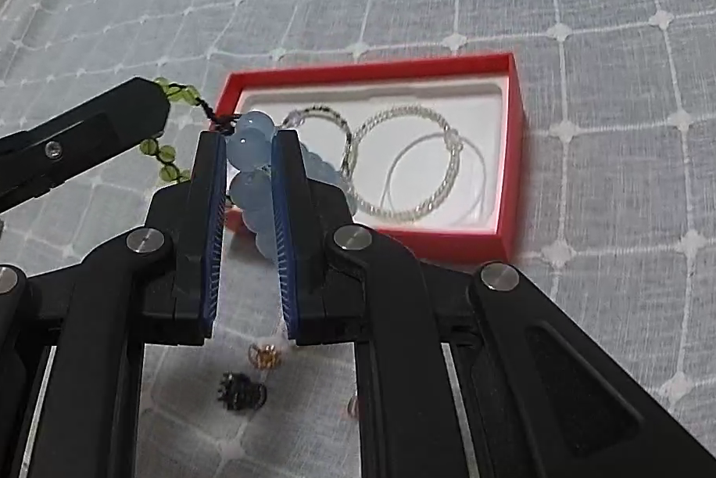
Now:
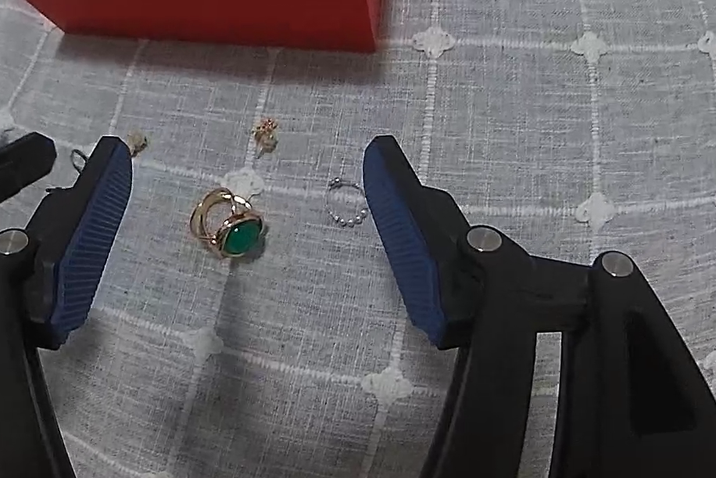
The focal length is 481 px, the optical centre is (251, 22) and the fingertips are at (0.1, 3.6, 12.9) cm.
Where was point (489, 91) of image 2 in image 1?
[600, 297]
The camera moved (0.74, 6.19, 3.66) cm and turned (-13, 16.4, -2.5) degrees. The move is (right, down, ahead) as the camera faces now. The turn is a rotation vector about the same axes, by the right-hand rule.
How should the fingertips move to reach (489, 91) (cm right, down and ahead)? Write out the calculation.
In image 1: (600, 297)
Lens distortion: too large to triangulate
Estimated depth ≈ 17.6 cm
Right of the camera ≈ 9.6 cm
Down from the camera ≈ 2.8 cm
Offset = (right, down, depth) - fingertips = (9.6, 2.8, 17.6) - (0.1, 3.6, 12.9) = (9.5, -0.8, 4.7) cm
Is that point where the fingertips would close? no
